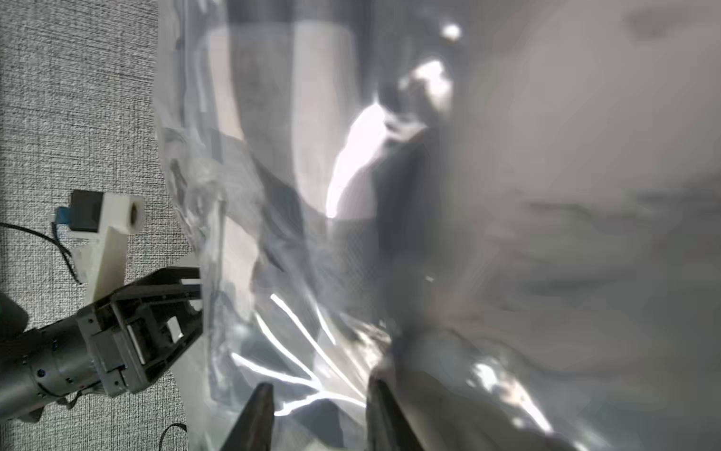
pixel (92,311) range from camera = 8.1 in
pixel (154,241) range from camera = 24.7 in
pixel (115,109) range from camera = 21.7 in
